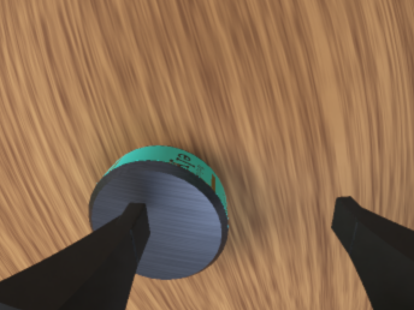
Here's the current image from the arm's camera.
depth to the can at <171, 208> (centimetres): 14.2
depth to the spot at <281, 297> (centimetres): 21.1
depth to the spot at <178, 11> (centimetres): 14.0
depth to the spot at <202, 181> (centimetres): 14.0
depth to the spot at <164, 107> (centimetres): 15.9
